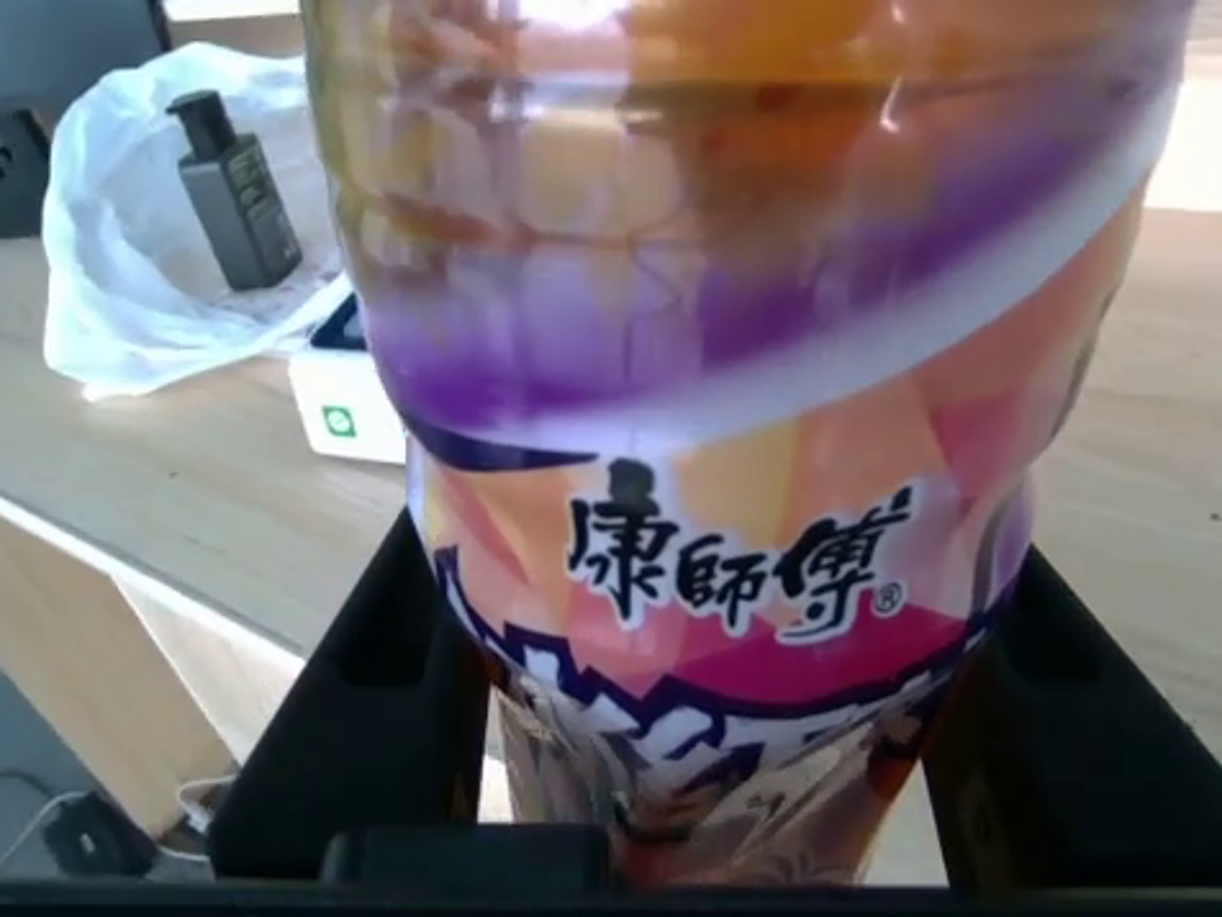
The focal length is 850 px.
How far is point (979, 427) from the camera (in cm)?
6.6
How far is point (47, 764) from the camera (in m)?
1.645
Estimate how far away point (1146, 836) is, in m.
0.068
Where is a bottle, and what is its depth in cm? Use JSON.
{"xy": [229, 183], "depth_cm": 59.8}
